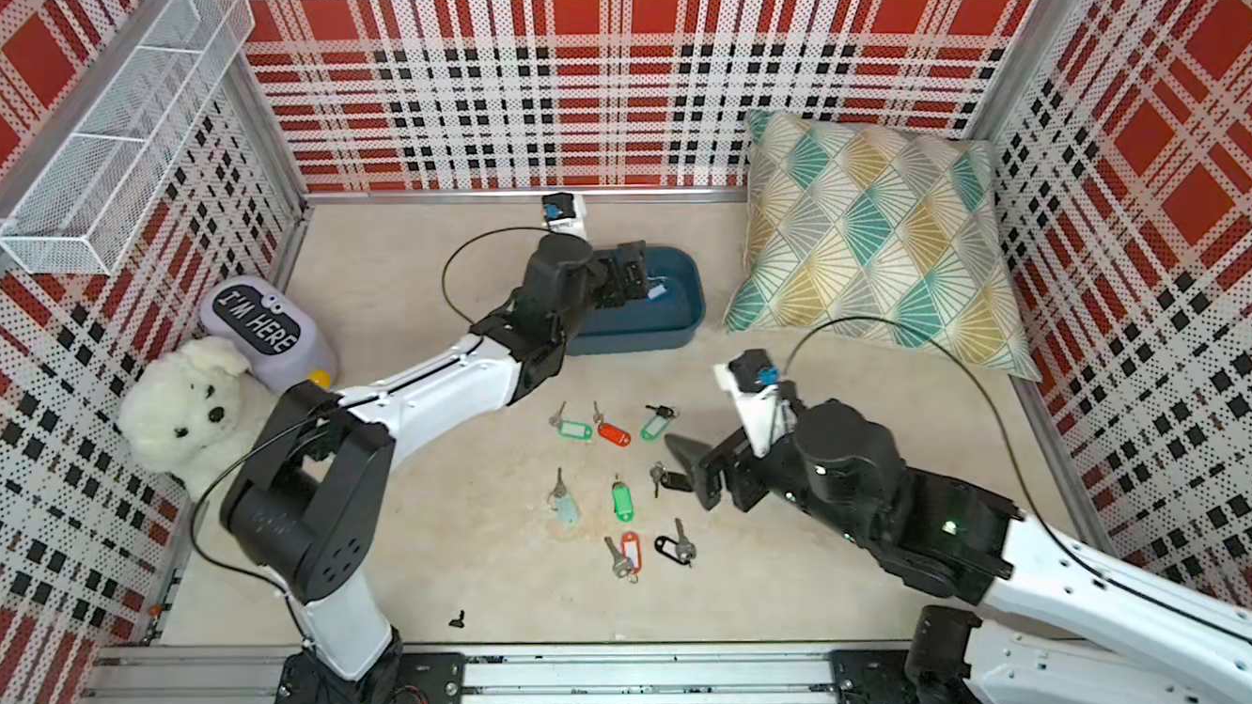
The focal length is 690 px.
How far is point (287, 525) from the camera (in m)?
0.471
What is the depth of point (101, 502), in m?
0.784
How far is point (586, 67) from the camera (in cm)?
109.6
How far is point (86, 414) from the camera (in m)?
0.764
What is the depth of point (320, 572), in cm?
46.1
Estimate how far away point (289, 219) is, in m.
1.264
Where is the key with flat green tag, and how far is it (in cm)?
(577, 431), 94.9 cm
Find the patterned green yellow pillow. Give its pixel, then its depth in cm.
(833, 237), 96.8 cm
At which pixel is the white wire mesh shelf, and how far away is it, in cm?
(86, 209), 70.1 cm
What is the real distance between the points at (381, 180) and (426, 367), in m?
0.785
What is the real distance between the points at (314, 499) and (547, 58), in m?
0.787
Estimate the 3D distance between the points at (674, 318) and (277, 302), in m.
0.586
